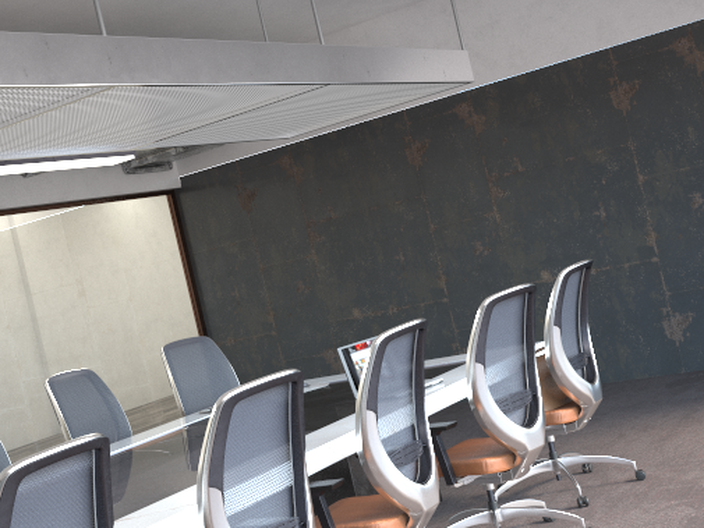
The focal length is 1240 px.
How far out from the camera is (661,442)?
7.27m

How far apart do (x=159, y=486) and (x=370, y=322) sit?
630 cm

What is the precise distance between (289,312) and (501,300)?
617 cm

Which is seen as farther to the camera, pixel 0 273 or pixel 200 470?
pixel 0 273

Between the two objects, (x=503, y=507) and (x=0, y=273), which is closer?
(x=503, y=507)

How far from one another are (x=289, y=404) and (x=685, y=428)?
425 cm

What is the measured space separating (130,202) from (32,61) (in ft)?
23.2

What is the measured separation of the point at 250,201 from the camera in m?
11.4

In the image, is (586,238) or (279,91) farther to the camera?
(586,238)

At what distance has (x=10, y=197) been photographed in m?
9.87

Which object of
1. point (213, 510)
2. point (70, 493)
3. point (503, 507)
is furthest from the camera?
point (503, 507)

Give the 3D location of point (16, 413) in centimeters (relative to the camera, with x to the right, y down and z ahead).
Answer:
(-267, 119, 964)

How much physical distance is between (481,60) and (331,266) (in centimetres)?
228

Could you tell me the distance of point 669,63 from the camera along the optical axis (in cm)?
943

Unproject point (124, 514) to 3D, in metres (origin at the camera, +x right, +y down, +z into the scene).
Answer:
(-0.80, 0.88, 4.28)

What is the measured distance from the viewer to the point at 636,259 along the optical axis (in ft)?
31.9

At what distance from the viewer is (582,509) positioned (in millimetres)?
6099

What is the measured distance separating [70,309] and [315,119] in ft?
12.2

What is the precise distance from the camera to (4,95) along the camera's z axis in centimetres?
444

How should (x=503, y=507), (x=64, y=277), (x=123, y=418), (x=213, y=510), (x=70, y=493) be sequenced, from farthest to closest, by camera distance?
(x=64, y=277)
(x=123, y=418)
(x=503, y=507)
(x=213, y=510)
(x=70, y=493)

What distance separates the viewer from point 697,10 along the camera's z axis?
928 cm

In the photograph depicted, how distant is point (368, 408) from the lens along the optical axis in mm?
4567

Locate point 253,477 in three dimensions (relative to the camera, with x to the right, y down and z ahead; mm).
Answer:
(-309, 666, 3836)
